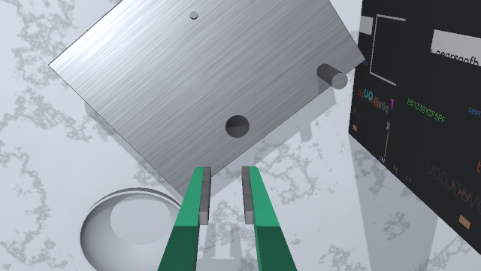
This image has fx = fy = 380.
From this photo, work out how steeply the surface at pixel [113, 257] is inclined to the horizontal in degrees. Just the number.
53
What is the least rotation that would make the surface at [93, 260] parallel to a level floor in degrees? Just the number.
74
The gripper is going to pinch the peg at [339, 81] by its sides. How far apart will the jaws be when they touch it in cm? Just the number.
0.9
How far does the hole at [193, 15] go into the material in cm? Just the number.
0.8
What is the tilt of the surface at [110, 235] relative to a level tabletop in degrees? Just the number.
42
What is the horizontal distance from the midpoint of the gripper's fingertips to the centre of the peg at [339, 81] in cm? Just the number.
6.6
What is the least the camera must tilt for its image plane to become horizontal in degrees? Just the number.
23
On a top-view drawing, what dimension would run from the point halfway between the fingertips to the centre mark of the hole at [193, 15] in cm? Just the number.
4.4
